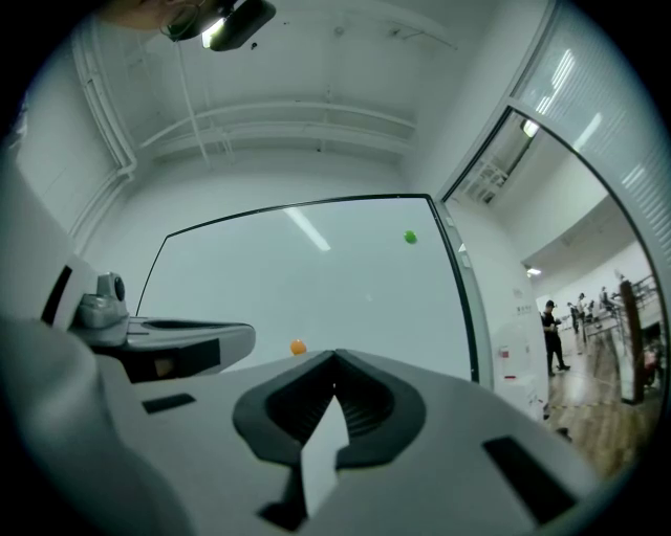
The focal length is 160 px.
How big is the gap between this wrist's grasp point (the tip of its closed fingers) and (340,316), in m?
0.214

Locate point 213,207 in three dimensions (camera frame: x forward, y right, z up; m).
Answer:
(1.259, -1.214, 0.593)

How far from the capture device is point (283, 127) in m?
1.415

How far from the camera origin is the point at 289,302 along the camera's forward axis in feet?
1.126

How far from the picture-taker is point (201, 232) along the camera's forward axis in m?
0.507

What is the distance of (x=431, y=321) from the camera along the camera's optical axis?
283mm

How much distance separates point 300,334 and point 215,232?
492 millimetres

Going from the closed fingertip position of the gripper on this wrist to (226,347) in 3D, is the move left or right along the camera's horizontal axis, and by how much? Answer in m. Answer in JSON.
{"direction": "left", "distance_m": 0.065}

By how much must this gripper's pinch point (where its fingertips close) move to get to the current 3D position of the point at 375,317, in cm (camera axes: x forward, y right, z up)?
(19.8, 8.3, -4.6)

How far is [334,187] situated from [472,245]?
58.64 inches

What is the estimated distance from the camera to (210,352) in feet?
0.241

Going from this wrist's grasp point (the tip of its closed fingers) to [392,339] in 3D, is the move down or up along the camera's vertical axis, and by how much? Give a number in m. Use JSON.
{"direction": "down", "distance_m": 0.084}

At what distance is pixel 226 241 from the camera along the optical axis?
461 mm

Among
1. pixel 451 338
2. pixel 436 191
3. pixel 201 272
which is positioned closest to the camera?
pixel 451 338

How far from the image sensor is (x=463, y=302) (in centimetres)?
28.7

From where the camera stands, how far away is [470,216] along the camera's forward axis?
1415mm

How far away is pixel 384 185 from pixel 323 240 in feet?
5.893

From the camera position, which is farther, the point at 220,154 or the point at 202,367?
the point at 220,154

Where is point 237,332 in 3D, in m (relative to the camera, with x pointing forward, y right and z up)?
(0.097, -0.071, -0.045)

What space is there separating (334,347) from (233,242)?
0.439 meters

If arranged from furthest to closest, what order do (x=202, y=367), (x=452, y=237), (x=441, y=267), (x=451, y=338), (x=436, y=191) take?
(x=436, y=191), (x=452, y=237), (x=441, y=267), (x=451, y=338), (x=202, y=367)

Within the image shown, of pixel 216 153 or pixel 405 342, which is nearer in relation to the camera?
pixel 405 342

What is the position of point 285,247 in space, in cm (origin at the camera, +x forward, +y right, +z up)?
(41.3, -14.0, 5.6)

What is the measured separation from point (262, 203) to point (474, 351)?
1.691 m

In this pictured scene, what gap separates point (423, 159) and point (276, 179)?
65.52 inches

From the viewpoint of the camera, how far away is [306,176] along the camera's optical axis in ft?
5.369

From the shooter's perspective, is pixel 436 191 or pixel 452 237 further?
pixel 436 191
